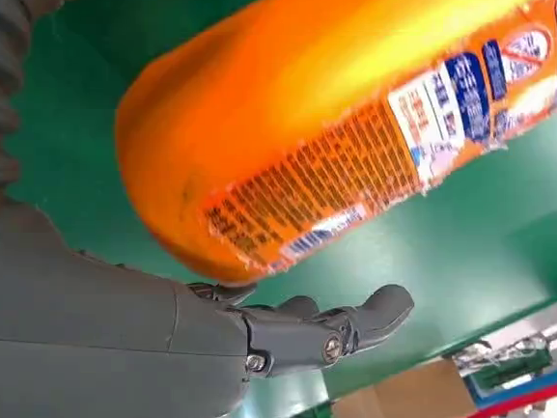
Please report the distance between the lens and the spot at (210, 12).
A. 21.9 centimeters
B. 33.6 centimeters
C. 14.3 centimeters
C
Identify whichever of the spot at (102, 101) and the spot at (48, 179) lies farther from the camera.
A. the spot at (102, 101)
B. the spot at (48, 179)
B
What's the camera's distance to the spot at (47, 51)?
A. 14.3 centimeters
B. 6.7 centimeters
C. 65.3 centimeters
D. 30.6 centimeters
A
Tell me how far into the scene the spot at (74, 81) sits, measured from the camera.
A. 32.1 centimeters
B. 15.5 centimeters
B
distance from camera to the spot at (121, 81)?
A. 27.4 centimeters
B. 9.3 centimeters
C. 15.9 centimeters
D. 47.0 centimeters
C
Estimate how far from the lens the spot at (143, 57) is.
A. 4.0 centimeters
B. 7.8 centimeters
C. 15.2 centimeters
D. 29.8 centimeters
C
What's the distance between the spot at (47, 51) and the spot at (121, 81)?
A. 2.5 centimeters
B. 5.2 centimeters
A
